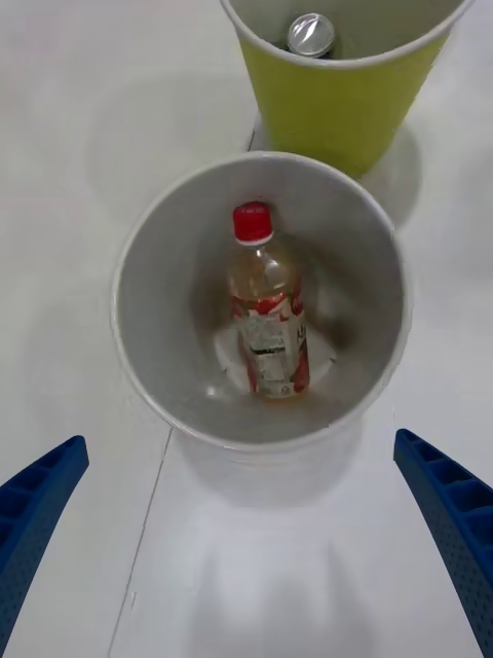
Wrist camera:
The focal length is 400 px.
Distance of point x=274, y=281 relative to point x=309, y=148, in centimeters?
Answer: 19.9 centimeters
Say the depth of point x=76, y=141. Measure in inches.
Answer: 22.4 inches
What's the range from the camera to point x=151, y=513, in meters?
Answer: 0.491 meters
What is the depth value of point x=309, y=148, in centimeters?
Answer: 44.5 centimeters
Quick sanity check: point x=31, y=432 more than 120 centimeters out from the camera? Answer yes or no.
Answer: No
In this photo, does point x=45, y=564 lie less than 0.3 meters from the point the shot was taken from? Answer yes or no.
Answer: No
